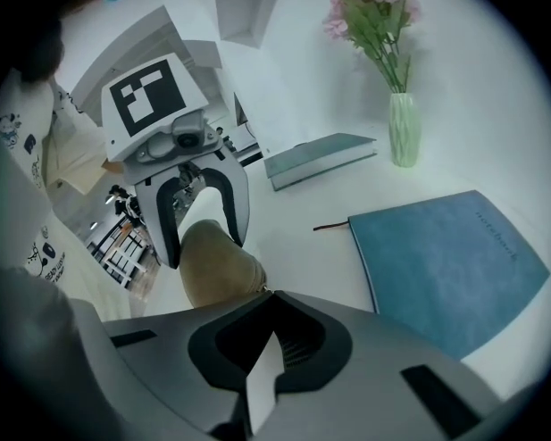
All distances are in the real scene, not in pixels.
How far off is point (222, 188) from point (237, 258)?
8.0cm

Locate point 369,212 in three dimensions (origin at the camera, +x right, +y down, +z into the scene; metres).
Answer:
(0.104, -0.009, 0.132)

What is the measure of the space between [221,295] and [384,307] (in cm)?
13.3

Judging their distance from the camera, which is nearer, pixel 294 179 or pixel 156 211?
pixel 156 211

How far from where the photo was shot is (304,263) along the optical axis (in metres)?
0.130

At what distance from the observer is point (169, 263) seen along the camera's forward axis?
11.5 centimetres

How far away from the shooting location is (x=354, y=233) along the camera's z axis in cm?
12.1

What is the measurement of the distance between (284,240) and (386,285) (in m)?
0.117

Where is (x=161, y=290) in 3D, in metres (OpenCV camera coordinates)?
(-0.213, 0.128, 0.190)

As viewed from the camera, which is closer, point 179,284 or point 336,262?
point 336,262

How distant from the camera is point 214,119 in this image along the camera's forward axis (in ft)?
12.775

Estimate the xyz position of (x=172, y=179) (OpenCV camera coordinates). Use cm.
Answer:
(-10.1, -4.0, 11.3)

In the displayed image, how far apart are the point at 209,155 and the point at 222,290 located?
0.426 feet

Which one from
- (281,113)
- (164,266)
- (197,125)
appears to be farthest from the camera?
(281,113)

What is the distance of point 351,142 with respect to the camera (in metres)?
0.253

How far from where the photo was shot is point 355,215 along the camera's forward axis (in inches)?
5.42

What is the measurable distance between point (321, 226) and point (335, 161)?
0.173 meters

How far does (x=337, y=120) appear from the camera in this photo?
353mm

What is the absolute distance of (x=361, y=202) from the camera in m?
0.161

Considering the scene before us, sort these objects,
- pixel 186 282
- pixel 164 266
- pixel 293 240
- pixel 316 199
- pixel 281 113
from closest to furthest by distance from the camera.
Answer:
pixel 186 282 < pixel 293 240 < pixel 316 199 < pixel 164 266 < pixel 281 113

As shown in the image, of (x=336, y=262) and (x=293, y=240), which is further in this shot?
(x=293, y=240)

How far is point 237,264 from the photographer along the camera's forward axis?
11.0 centimetres

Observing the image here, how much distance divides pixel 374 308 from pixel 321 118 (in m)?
0.573
